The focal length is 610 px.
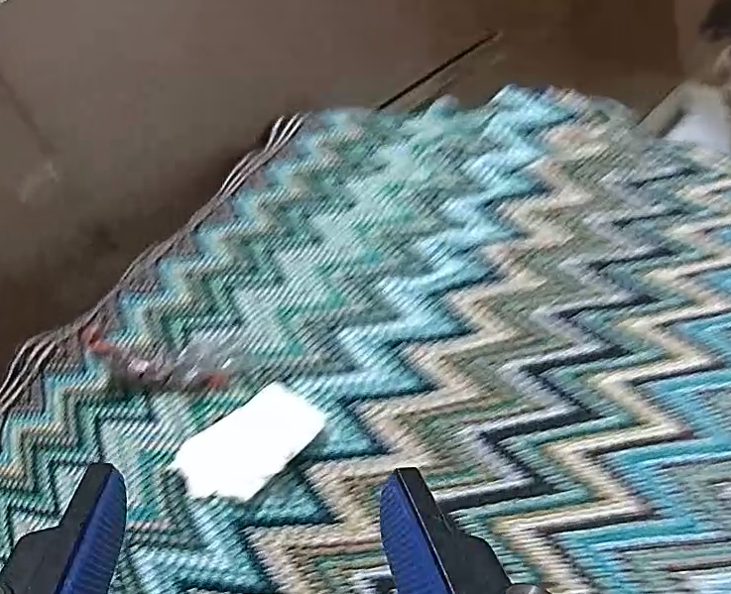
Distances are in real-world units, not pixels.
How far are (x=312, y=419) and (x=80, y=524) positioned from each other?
0.747 ft

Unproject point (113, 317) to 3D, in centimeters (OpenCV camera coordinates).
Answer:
(-19.9, 1.6, 45.6)

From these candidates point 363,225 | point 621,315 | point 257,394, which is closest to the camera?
point 621,315

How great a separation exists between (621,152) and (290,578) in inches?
13.57

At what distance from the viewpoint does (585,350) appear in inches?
11.97

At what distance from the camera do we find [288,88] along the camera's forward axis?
24.11 inches

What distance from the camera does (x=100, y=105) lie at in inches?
19.50

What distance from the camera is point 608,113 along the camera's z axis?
42.6 centimetres

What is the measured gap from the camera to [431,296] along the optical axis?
0.370 m

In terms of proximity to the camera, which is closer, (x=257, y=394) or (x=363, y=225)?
(x=257, y=394)

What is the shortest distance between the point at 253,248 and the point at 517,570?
321 millimetres

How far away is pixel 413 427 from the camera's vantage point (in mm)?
303

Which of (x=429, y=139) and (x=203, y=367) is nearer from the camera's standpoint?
(x=203, y=367)

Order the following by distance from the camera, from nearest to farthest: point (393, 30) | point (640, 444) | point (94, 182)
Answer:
1. point (640, 444)
2. point (94, 182)
3. point (393, 30)

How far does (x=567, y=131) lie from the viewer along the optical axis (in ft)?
1.399

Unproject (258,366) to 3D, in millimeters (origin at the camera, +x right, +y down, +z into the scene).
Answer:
(-65, 43, 371)

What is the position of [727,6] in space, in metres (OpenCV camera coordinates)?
(0.554, -0.421, 0.713)

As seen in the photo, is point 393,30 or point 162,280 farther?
point 393,30

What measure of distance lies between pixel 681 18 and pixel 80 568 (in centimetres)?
138.4

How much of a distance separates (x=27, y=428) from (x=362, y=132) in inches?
15.04

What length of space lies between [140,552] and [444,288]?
232 mm

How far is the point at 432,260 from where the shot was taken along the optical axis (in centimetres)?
39.2

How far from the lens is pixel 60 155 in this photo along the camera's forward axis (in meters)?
0.489
